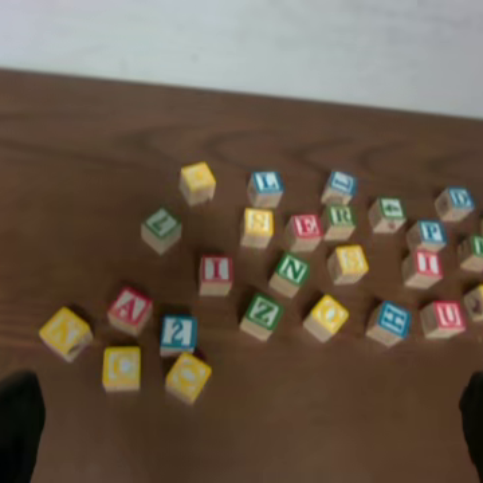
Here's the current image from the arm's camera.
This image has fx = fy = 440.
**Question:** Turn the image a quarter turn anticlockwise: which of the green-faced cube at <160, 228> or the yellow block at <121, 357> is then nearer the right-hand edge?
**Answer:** the yellow block

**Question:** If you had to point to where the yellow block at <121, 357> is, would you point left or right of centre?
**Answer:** left

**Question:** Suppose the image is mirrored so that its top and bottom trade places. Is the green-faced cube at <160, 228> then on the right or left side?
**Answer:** left

